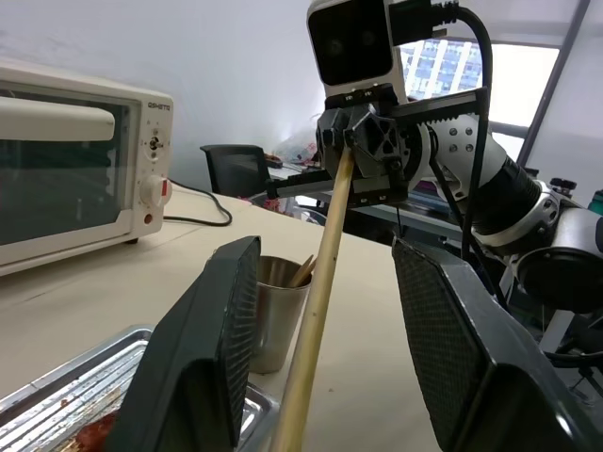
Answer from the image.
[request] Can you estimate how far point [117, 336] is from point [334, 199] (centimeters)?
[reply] Roughly 24.6 cm.
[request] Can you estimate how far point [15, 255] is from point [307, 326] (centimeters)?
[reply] Roughly 34.6 cm.
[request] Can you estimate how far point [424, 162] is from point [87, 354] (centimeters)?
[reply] Roughly 27.5 cm.
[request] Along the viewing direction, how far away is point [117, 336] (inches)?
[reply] Roughly 11.5 in.
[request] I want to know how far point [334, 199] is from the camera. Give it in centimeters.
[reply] Roughly 13.1 cm.
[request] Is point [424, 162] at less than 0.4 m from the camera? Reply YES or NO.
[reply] YES.
